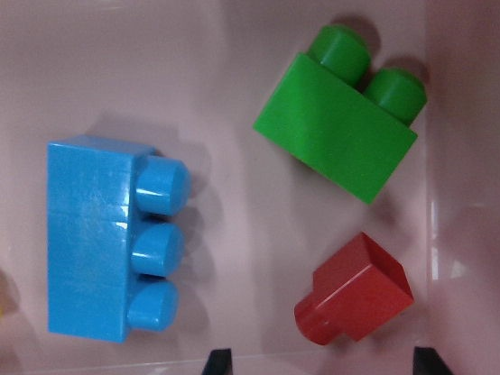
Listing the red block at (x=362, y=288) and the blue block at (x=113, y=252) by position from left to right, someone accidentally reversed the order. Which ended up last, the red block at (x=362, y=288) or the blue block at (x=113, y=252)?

The blue block.

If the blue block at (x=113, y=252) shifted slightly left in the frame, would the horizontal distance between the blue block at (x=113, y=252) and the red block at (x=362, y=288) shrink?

No.

